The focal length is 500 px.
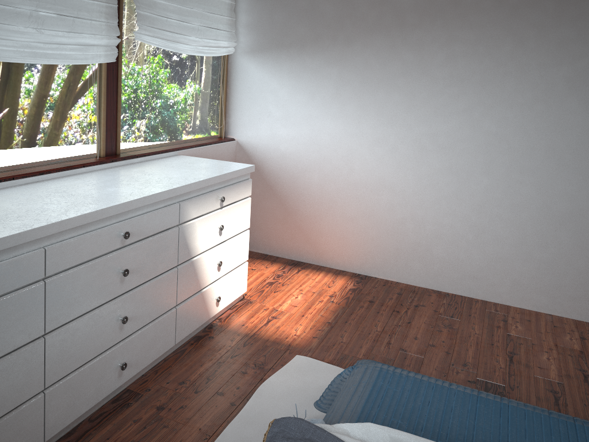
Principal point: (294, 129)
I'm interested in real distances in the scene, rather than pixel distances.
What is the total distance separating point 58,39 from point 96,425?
68.1 inches

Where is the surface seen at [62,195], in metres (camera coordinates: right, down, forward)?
(-1.01, 0.28, 2.18)

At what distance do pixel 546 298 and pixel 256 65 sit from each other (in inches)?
104

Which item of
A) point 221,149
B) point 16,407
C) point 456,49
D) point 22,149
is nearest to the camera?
point 16,407

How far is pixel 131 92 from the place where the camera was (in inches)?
123

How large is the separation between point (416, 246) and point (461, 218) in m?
0.38

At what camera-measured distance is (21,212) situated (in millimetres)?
1892

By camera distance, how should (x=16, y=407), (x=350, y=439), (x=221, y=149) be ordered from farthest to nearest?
1. (x=221, y=149)
2. (x=16, y=407)
3. (x=350, y=439)

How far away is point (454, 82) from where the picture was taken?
3.42 metres

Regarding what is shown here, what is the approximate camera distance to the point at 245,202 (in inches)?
122

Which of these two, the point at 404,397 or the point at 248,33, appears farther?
the point at 248,33

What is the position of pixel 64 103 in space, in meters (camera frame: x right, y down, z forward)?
(-1.22, -0.14, 2.67)

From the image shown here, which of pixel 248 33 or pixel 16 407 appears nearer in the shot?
pixel 16 407

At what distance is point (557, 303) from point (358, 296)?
1287 millimetres

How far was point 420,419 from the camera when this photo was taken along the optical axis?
5.65 feet

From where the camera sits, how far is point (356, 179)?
3.75 m

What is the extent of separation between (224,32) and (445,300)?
2.51m

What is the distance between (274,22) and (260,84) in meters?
0.50

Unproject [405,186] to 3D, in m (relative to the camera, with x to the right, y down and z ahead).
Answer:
(0.80, 0.41, 3.60)

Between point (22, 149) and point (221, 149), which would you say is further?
point (221, 149)

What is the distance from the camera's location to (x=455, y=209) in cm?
348

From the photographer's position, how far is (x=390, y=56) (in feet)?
11.8

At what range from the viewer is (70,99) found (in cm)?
270
